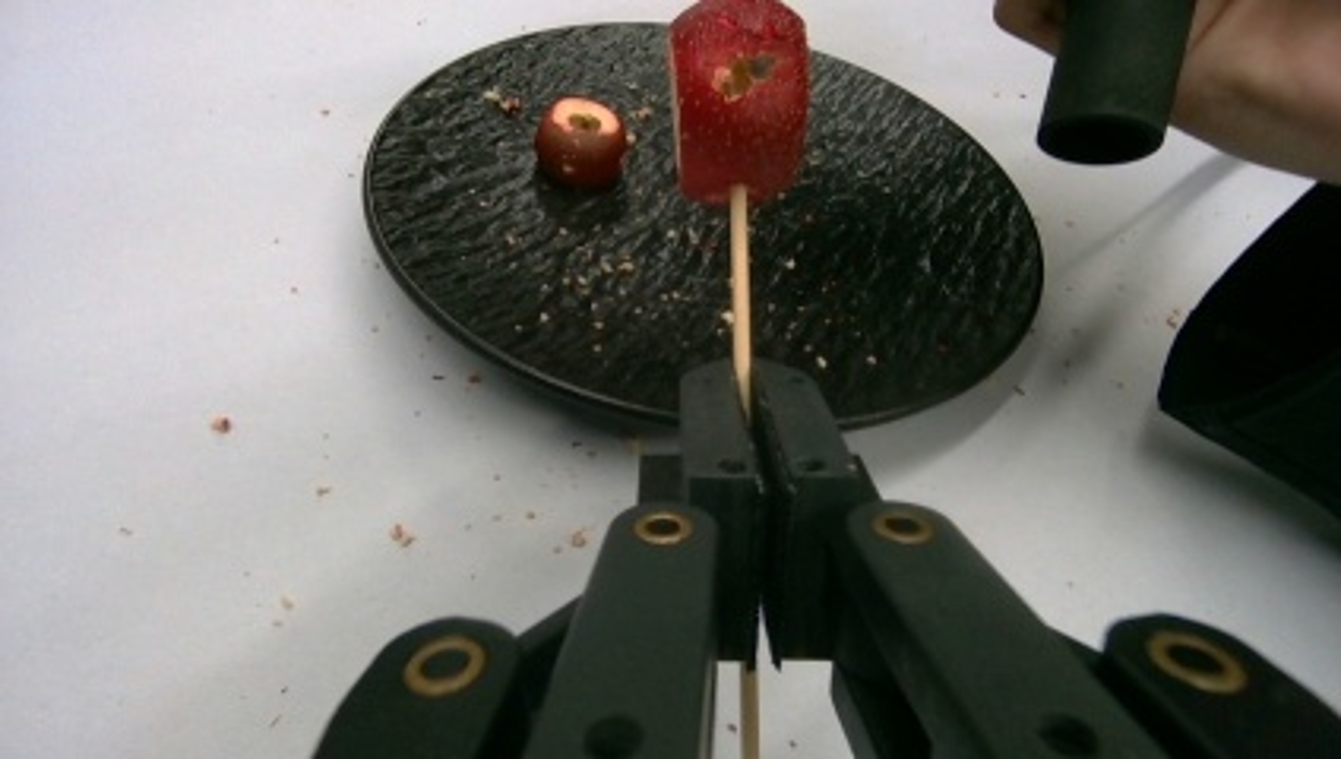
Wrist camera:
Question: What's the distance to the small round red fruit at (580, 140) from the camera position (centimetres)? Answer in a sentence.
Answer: The estimated depth of the small round red fruit at (580, 140) from the camera is 21.5 cm.

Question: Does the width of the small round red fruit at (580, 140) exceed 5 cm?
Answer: no

